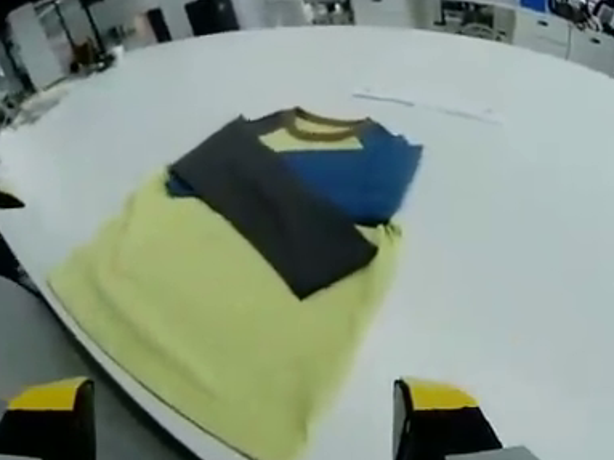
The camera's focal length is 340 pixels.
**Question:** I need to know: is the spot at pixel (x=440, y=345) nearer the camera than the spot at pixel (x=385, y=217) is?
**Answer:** Yes.

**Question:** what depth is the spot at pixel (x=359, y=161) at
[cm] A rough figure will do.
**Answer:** 42 centimeters.

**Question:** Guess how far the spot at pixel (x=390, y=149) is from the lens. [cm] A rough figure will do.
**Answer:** 43 centimeters.

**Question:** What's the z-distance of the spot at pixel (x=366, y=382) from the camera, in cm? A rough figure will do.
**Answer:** 23 centimeters.

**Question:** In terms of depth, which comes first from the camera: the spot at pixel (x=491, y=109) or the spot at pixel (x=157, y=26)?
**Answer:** The spot at pixel (x=491, y=109).

